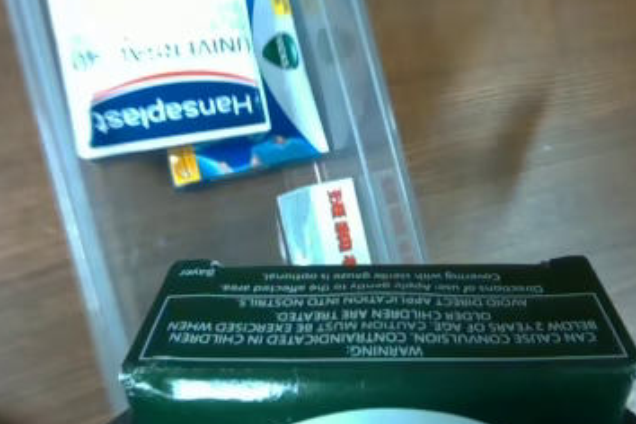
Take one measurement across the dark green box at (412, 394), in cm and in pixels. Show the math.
Actual span ≈ 6.0 cm
Edge pixels: (128, 394), (627, 394)
Apparent span = 627 - 128 = 499 px
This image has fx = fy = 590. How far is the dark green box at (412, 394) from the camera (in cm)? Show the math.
Depth = focal length · actual span / apparent span = 590 · 6.0 / 499 = 7.1 cm
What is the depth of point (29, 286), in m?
0.283
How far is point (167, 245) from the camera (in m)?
0.305
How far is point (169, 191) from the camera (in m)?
0.307
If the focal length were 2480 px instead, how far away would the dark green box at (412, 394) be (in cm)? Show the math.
Depth = focal length · actual span / apparent span = 2480 · 6.0 / 499 = 29.8 cm
